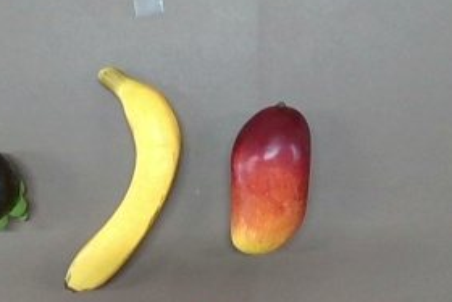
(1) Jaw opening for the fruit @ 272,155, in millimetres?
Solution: 60
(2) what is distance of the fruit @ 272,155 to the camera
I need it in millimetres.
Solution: 478
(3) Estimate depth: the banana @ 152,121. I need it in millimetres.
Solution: 507
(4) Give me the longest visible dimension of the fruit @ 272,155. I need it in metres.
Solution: 0.11
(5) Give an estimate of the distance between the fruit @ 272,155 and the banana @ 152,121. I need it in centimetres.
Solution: 10
